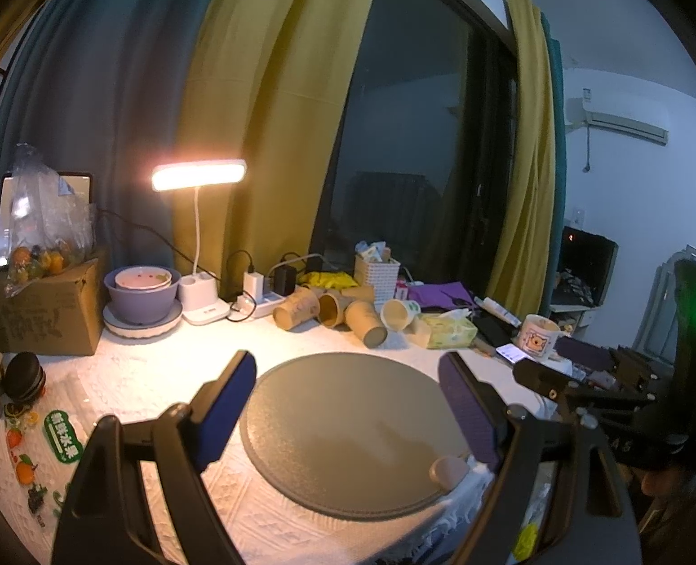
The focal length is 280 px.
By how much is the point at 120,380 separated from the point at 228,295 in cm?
36.0

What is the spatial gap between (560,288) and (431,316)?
136.9cm

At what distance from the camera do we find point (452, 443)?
0.311 metres

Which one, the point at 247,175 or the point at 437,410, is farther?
the point at 247,175

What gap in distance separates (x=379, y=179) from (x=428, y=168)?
11.29 inches

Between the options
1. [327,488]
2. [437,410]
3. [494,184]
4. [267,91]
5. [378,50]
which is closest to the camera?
[327,488]

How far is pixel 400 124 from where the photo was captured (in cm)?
94.0

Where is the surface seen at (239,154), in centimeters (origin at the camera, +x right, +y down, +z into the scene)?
(-21.5, -25.6, 47.6)

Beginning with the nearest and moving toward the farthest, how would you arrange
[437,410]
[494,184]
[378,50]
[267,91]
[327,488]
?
[327,488], [437,410], [267,91], [378,50], [494,184]

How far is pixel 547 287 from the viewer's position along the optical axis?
1.095 m

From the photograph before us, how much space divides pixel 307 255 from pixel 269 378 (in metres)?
0.340

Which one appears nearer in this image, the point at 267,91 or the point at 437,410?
the point at 437,410

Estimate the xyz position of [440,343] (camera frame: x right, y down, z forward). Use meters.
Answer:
(0.197, 0.130, 0.555)

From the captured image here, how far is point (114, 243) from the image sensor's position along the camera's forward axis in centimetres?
42.4

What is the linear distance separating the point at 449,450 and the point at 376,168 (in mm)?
913

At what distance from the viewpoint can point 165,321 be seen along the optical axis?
1.418 ft

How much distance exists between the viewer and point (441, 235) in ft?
4.080

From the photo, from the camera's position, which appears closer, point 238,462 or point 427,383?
point 238,462

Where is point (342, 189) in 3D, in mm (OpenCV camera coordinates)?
(-18, -320, 910)

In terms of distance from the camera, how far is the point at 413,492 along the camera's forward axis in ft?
0.748

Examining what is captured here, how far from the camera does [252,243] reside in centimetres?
58.7

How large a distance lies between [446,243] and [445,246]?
16 millimetres

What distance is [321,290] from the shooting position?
0.622 meters
